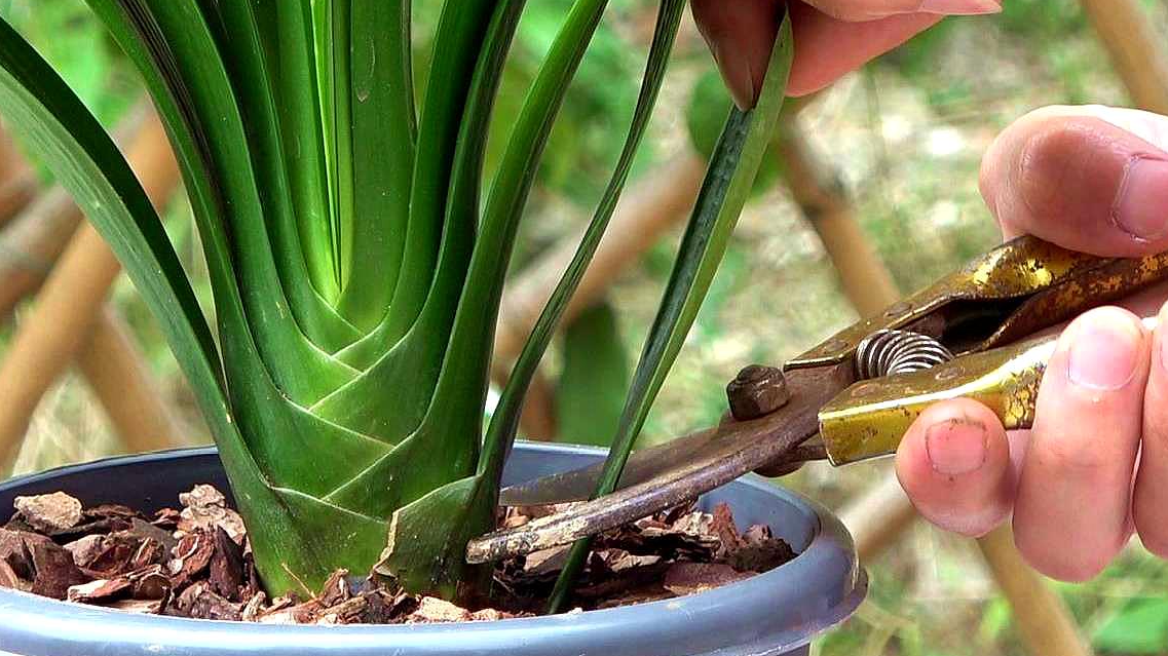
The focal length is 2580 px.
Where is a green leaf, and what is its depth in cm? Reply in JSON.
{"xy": [689, 273], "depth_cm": 51.9}
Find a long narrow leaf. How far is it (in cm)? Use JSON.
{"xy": [637, 124], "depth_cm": 52.4}
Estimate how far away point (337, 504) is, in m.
0.506
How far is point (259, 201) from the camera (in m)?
0.520
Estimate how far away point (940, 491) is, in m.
0.496
